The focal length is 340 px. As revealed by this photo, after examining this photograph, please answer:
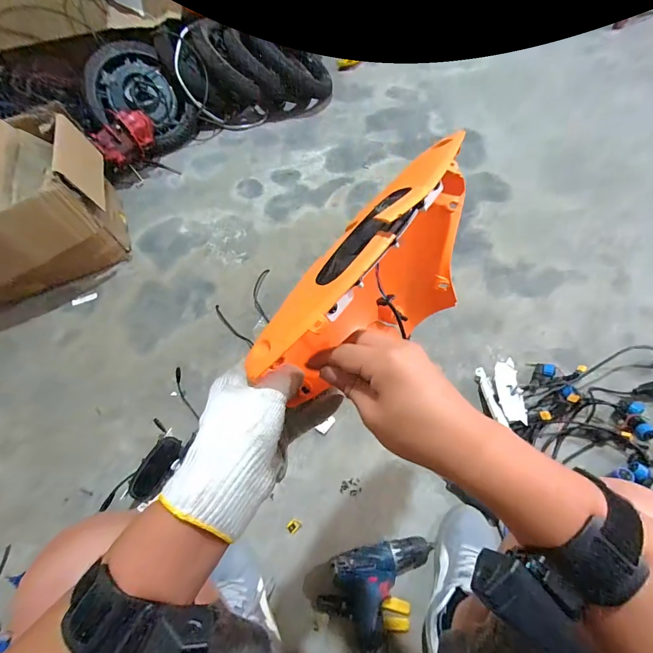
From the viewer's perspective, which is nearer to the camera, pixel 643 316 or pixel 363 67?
pixel 643 316

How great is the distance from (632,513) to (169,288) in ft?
3.372

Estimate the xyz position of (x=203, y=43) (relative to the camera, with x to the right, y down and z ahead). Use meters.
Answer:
(-0.437, -1.002, 1.211)

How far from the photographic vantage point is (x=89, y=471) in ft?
2.502

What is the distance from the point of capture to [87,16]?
1.273 metres

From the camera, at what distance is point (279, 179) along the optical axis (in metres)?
1.191

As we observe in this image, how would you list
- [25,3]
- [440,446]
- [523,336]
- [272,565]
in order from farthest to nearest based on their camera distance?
[25,3], [523,336], [272,565], [440,446]

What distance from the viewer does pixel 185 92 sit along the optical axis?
1246 mm

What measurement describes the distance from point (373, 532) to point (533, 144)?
1371mm

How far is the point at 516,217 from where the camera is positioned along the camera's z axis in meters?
1.056

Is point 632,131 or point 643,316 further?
point 632,131

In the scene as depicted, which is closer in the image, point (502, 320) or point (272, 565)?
point (272, 565)

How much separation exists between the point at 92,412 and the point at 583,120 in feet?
6.039

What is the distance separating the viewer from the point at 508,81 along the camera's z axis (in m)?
1.427

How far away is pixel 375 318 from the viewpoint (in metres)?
0.384

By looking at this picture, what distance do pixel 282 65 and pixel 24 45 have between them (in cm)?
89.4

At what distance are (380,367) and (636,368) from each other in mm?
920

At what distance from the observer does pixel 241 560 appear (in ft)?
2.027

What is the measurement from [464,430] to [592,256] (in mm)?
1039

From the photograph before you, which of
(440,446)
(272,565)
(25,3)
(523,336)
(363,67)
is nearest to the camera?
(440,446)

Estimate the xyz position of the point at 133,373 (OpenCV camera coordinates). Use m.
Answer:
(-0.491, 0.120, 0.870)

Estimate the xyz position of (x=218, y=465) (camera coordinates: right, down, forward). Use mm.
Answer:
(-74, 95, 234)

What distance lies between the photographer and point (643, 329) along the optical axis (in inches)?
34.41
